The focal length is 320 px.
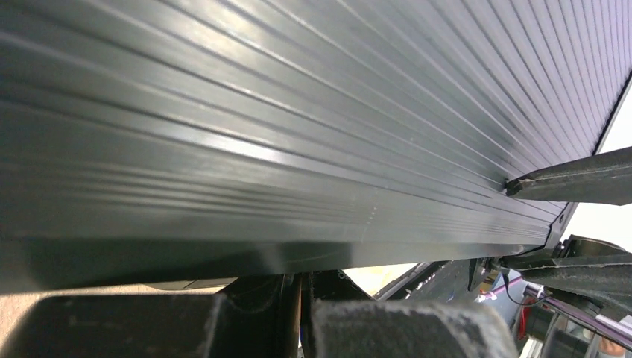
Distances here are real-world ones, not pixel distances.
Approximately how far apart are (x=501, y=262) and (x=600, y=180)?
40.5cm

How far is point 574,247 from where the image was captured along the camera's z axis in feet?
1.360

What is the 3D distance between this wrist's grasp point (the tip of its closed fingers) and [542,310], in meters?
0.877

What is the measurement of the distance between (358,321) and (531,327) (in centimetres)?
96.9

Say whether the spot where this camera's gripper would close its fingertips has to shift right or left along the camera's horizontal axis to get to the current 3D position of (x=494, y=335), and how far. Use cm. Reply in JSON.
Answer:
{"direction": "right", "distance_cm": 2.5}

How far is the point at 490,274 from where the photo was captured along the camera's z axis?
1.474ft

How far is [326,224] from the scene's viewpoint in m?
0.071

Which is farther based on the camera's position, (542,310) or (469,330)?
(542,310)

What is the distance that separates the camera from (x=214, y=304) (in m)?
0.035

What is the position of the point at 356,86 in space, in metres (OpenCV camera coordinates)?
(0.007, -0.018, 0.061)

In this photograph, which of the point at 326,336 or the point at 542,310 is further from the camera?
the point at 542,310

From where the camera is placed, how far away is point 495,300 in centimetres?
53.3

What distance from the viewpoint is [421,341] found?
3.1cm

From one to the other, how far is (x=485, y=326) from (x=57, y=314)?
0.143ft

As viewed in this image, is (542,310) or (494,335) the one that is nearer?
(494,335)

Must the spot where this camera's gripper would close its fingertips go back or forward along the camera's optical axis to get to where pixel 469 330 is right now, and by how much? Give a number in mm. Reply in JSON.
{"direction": "back", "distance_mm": 116}

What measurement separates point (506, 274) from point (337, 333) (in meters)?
0.493

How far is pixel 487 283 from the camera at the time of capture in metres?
0.462

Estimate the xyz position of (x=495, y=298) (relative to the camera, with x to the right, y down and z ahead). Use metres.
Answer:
(0.288, 0.193, 0.523)

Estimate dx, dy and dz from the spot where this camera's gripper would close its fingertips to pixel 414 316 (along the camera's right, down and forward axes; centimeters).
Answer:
(1.8, -1.0, -11.6)

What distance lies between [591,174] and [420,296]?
286mm

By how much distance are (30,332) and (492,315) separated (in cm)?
4.7

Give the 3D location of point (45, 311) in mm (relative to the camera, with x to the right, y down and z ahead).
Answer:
(-28, 13, 33)

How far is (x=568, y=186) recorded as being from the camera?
0.099m

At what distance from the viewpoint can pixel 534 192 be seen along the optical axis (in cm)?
10.6
